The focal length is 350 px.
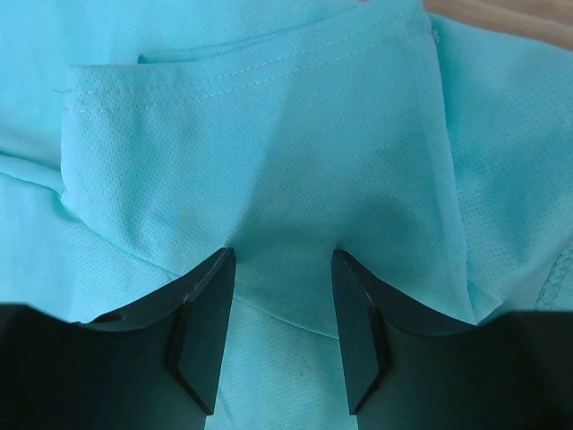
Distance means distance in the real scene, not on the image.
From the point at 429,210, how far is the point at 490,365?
0.366 ft

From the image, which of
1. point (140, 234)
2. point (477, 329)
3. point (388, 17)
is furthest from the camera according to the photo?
point (140, 234)

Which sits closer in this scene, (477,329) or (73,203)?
(477,329)

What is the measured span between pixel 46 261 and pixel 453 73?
0.727 ft

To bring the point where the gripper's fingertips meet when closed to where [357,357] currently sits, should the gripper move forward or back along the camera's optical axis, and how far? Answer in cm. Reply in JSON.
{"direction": "back", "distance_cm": 5.4}

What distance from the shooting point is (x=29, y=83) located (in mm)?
175

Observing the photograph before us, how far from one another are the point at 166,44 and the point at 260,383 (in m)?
0.164

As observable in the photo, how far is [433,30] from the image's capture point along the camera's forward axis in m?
0.130

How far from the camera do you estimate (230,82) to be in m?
0.147

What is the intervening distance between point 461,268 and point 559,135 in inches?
2.35

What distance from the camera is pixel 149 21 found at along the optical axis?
15.0cm

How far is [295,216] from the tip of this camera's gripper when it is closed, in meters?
0.018

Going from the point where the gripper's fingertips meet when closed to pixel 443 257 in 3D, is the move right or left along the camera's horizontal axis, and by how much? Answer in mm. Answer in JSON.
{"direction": "right", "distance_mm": 68}

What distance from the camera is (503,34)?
0.125 m

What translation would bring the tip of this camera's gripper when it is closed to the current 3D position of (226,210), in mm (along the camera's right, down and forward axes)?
(-24, -20, 5)

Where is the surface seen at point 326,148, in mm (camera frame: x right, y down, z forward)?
(16, -27, 144)

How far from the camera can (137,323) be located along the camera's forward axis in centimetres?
6.8

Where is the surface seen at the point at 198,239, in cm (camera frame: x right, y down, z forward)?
(-4.0, 1.1, 15.9)

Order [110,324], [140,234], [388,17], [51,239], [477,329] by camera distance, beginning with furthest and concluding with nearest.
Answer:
[51,239] > [140,234] > [388,17] > [110,324] > [477,329]

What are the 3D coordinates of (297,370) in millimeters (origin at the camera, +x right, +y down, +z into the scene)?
(5, 75, 168)

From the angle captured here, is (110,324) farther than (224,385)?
No

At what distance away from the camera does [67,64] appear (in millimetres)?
167

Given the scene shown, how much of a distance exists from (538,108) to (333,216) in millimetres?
86

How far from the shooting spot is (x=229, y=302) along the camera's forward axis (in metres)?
0.135

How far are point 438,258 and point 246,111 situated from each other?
0.101m

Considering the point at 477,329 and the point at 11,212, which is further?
the point at 11,212

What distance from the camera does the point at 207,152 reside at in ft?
0.499
